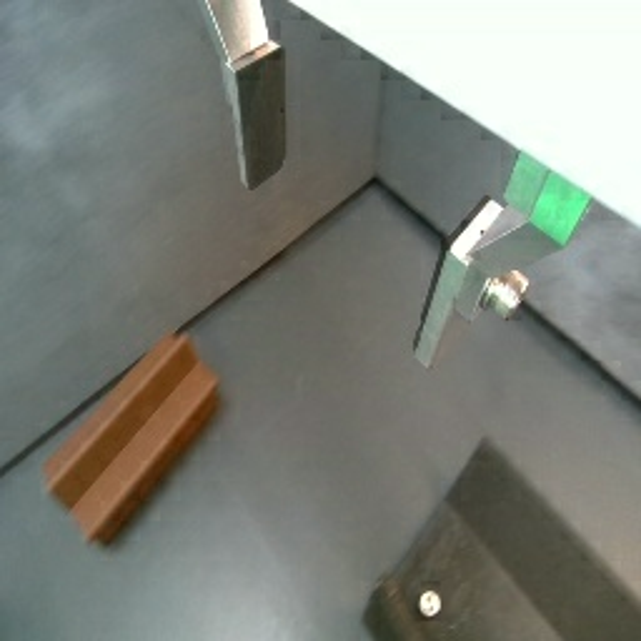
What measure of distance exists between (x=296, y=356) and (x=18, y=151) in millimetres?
220

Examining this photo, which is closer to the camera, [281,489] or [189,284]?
[281,489]

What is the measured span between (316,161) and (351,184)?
42 mm

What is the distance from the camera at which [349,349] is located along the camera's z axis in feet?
1.033

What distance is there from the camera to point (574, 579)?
0.692ft

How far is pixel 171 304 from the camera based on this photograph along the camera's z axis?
31.4cm

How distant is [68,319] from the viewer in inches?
11.03

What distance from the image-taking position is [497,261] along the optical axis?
0.102 m

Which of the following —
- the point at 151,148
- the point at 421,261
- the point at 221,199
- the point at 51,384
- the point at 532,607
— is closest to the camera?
the point at 532,607

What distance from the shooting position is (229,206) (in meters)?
0.331

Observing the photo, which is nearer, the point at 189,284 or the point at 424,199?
the point at 189,284

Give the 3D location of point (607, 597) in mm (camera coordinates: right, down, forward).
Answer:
(153, 107, 203)

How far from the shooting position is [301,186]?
1.190 feet

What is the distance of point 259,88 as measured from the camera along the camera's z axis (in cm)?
13.9

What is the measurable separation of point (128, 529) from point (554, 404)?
306mm

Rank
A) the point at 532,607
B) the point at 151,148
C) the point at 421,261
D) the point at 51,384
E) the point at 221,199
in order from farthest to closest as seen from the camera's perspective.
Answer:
1. the point at 421,261
2. the point at 221,199
3. the point at 151,148
4. the point at 51,384
5. the point at 532,607

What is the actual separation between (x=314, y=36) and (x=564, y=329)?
28.7 centimetres

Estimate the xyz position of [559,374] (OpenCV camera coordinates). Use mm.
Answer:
(191, 30, 302)

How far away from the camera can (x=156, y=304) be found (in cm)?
30.8

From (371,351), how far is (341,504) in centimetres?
9.5

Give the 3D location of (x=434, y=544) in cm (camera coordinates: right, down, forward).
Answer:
(7.5, 10.2, 23.9)

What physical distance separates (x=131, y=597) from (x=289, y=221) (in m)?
0.246

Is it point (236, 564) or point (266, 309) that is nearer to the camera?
point (236, 564)
